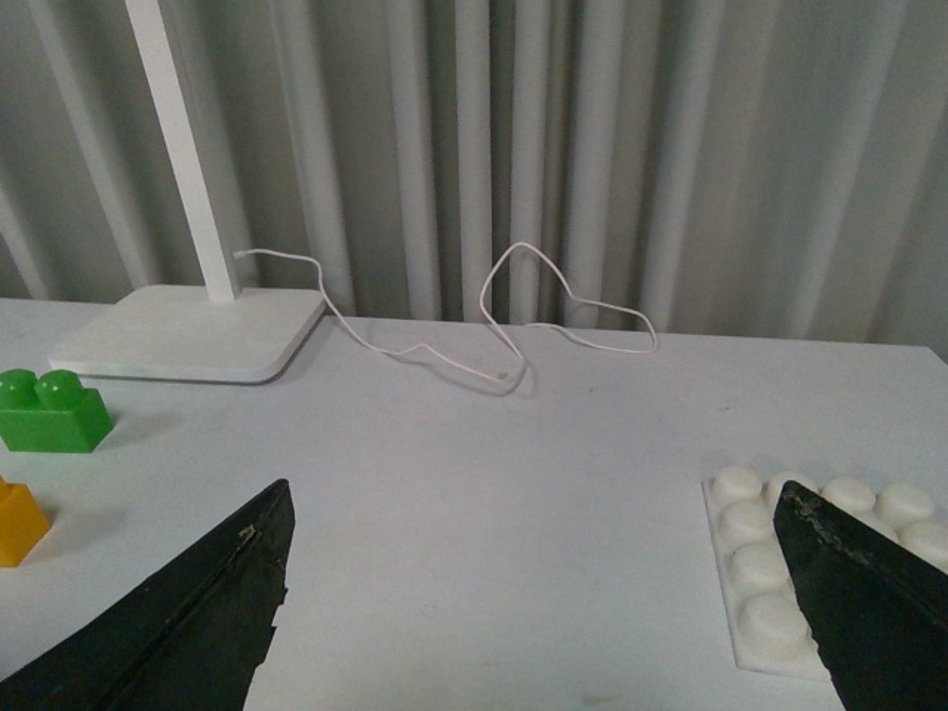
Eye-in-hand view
Measured along the approach axis, the fingertips are short of the yellow block by 6.9 inches.
In this image, the yellow block sits on the gripper's left.
